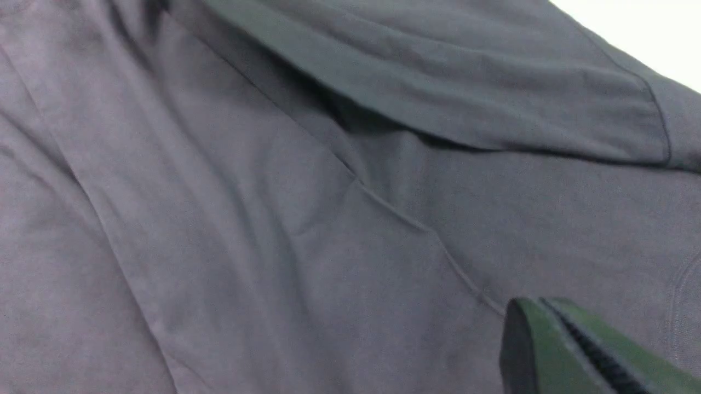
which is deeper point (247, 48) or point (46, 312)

Point (247, 48)

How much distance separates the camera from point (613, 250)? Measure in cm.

Around 33.1 centimeters

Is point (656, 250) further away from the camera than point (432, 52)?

No

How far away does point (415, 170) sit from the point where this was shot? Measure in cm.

Around 34.4 centimeters

